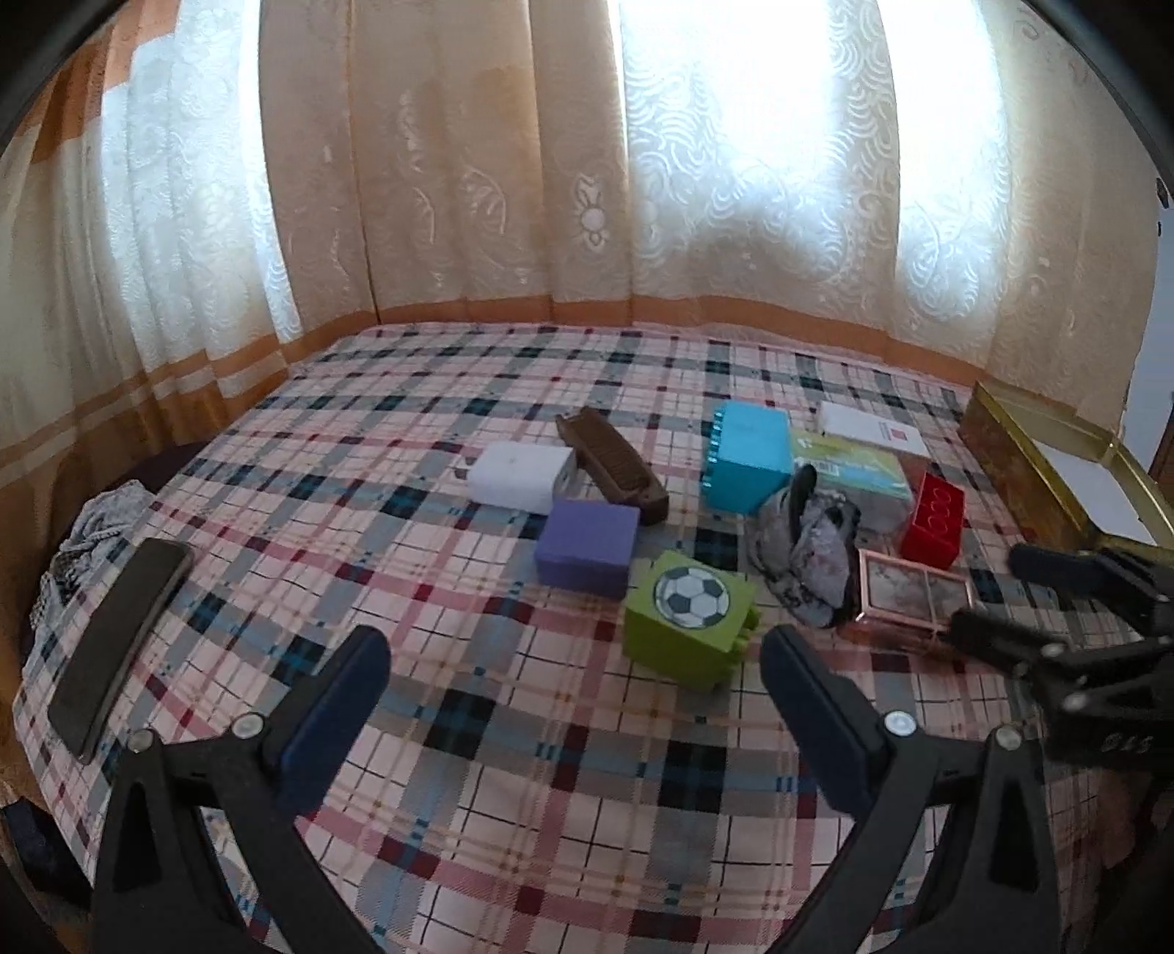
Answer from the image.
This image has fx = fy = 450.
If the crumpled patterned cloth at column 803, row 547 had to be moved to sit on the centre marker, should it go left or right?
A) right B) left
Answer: B
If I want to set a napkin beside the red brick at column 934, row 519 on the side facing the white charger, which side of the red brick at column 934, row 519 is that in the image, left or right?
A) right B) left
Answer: B
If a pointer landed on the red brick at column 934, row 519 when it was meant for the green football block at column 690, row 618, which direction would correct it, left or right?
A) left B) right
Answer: A
